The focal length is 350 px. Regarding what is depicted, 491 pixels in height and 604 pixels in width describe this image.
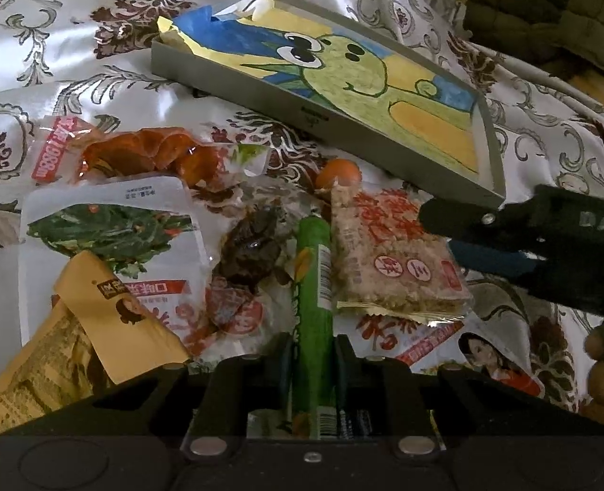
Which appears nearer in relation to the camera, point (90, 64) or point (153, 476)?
point (153, 476)

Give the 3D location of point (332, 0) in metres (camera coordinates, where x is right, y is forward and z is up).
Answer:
(0.042, 0.441, 0.369)

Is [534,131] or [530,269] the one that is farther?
[534,131]

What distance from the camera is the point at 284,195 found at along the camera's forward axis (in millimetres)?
222

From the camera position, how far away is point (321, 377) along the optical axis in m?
0.12

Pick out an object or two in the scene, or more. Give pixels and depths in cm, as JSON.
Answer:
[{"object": "slim green foil snack stick", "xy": [312, 292], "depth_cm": 14.7}]

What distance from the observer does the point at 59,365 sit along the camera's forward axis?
0.10m

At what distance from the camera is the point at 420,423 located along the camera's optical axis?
0.207 ft

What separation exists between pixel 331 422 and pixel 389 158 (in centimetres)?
22.9

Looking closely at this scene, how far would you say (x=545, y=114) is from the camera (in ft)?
1.51

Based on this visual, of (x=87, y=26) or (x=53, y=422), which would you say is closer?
(x=53, y=422)

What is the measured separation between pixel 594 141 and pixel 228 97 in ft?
1.71

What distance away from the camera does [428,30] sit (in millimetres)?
497

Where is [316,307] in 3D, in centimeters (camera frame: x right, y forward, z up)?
(0.6, 14.2, -2.5)

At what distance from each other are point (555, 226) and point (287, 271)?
0.418 feet

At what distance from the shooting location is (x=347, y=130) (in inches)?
10.95

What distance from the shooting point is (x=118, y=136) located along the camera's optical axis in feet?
0.58

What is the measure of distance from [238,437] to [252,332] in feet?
0.32
